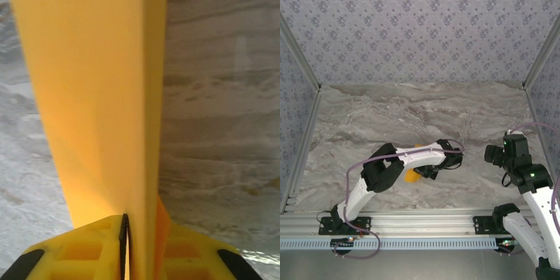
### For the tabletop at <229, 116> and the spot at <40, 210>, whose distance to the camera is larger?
The spot at <40, 210>.

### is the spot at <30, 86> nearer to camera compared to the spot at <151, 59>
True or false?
False.

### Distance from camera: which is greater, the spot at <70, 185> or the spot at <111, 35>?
The spot at <70, 185>.

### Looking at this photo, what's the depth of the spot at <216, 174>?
7.6 centimetres.

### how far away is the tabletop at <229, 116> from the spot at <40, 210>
12.8 centimetres.

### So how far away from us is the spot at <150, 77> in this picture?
7.3 centimetres.

